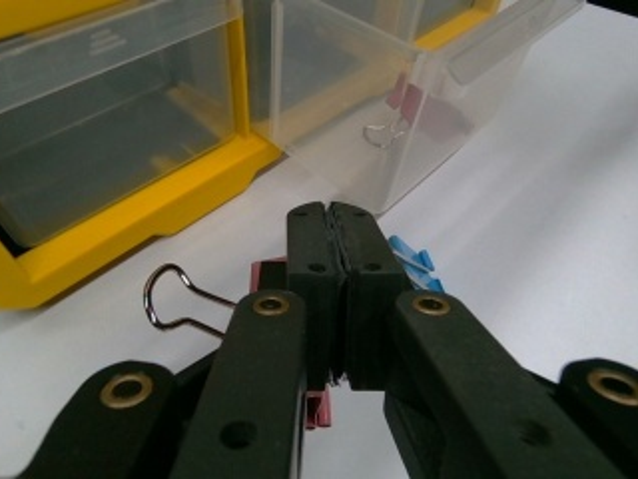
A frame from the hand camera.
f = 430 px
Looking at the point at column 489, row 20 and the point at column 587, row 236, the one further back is the point at column 587, row 236.
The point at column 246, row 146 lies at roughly 22.3 cm from the camera.
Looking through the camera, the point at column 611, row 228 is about 24.1 cm away.
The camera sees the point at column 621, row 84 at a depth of 34.0 cm.
